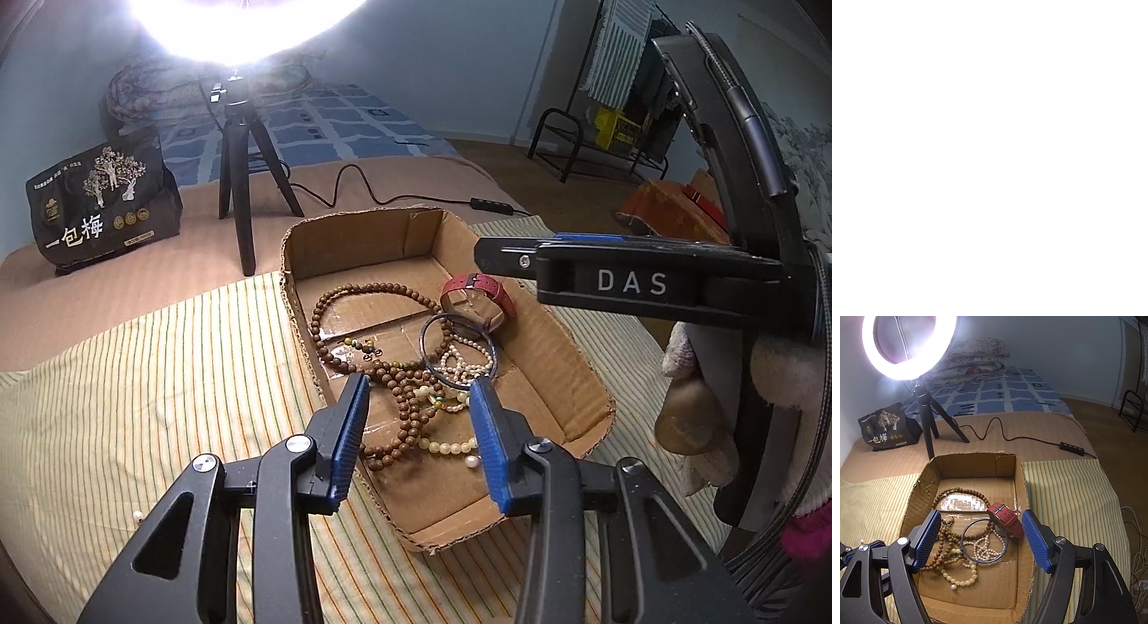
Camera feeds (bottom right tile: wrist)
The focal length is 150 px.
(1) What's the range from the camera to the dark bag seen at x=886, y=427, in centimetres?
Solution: Looks like 36.1 cm.
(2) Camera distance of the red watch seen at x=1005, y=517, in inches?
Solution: It's 7.0 in away.
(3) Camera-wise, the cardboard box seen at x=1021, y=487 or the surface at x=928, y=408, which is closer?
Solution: Should be the cardboard box seen at x=1021, y=487.
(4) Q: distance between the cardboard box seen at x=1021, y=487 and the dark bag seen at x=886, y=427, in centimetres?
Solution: Approximately 44.1 cm.
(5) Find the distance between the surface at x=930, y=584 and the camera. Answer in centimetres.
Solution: The depth is 15.6 cm.
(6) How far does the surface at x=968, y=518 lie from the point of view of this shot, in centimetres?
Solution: The camera is 23.5 cm from the surface at x=968, y=518.
